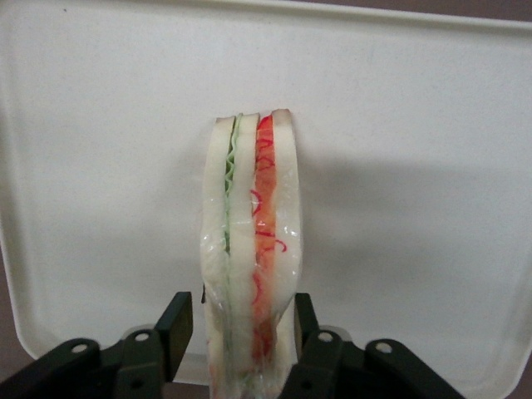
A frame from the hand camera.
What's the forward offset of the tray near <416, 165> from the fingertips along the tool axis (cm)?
5.2 cm
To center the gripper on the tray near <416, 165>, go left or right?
Right
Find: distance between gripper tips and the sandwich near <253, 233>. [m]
0.042 m
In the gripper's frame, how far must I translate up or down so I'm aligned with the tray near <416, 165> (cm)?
Up by 6.9 cm
